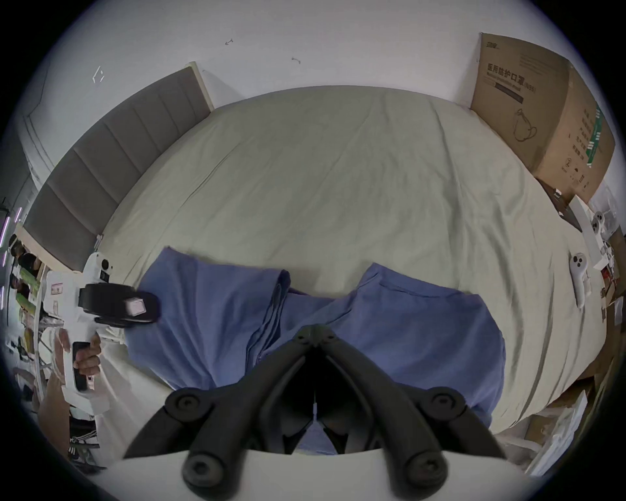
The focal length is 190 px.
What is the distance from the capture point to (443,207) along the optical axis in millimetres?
230

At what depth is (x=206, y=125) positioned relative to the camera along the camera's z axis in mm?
627

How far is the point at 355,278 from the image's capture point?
0.651 ft

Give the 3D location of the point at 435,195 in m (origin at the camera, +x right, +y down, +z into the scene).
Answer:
(0.194, -0.087, 0.243)

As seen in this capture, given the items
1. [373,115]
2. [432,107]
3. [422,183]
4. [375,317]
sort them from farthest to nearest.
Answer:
[432,107], [373,115], [422,183], [375,317]

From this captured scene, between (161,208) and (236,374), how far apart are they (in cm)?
40.5

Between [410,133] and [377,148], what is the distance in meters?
0.138

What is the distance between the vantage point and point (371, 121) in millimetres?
393

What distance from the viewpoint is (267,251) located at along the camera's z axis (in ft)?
0.759

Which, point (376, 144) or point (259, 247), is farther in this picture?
point (376, 144)

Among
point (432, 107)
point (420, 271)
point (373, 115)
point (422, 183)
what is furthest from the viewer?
point (432, 107)

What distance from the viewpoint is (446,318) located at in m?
0.154

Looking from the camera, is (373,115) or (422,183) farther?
(373,115)

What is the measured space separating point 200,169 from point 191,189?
8.0cm

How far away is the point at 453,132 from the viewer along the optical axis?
0.354m

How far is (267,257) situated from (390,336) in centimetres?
16.6

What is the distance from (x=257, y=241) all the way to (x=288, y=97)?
745 millimetres

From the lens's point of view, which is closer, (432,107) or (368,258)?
(368,258)

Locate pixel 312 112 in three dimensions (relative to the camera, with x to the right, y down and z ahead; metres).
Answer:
(0.000, -0.424, 0.464)

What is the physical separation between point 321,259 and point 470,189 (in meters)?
0.302

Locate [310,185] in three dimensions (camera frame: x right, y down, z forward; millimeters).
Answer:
(-3, -104, 282)

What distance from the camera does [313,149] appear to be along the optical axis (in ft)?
1.114

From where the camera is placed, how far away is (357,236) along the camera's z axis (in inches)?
8.84
